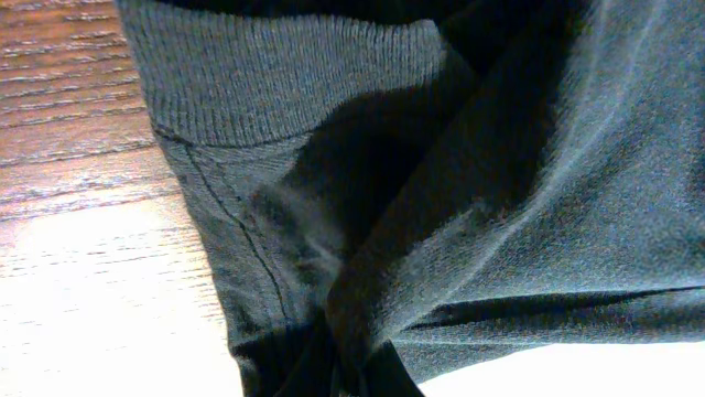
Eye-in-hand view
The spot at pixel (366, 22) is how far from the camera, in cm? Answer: 6.7 cm
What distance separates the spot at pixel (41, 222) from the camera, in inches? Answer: 3.2 in
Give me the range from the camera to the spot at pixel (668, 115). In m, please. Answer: 0.090 m
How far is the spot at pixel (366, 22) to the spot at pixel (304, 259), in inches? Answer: 2.2 in
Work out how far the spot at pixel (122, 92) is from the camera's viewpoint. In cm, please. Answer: 7.0 cm
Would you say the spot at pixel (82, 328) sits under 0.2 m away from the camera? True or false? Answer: true
